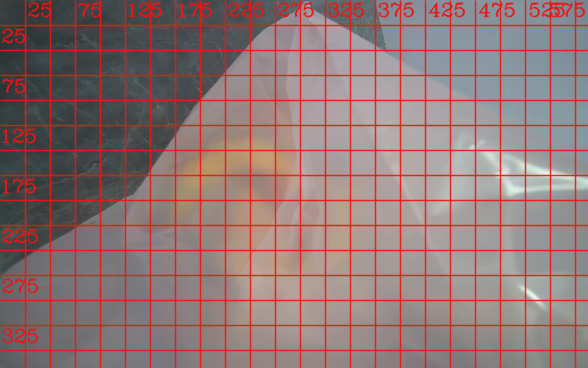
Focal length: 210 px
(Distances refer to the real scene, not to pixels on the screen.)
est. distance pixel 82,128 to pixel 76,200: 5 centimeters
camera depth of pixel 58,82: 14 centimeters
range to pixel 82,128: 15 centimeters
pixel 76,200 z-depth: 15 centimeters
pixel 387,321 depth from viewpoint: 16 centimeters
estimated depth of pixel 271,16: 24 centimeters
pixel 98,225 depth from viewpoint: 15 centimeters
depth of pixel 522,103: 31 centimeters
